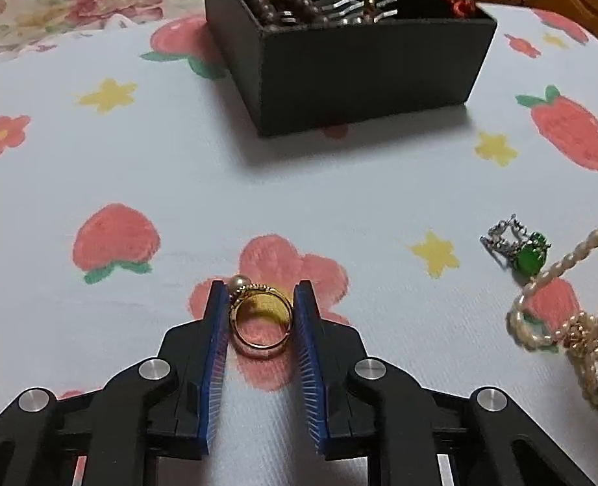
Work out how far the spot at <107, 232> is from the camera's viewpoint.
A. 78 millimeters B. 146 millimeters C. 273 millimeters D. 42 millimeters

B. 146 millimeters

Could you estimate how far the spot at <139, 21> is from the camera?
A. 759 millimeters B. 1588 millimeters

A. 759 millimeters

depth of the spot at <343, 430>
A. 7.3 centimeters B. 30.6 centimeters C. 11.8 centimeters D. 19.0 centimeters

A. 7.3 centimeters

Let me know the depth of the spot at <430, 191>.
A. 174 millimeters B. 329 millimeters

A. 174 millimeters

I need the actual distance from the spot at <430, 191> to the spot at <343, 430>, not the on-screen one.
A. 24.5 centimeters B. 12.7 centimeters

B. 12.7 centimeters

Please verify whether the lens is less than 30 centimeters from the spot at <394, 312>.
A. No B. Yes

B. Yes

